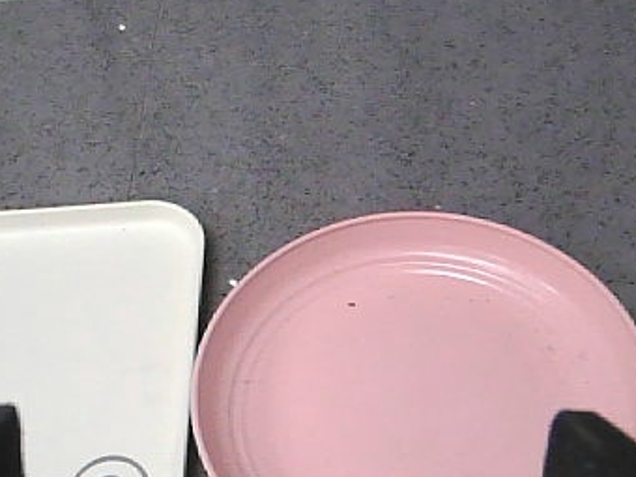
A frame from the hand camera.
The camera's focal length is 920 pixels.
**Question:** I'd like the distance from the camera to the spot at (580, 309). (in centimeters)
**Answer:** That's 43.5 centimetres.

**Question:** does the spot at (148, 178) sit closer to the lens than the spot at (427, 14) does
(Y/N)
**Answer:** Y.

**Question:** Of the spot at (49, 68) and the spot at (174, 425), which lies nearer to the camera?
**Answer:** The spot at (174, 425), by the look of it.

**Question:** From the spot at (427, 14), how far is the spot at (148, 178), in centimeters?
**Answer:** Around 24.0 centimetres, point to point.

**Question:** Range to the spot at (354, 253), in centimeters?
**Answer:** About 47.4 centimetres.

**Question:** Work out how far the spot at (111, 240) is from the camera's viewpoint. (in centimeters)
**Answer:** Maybe 50.8 centimetres.

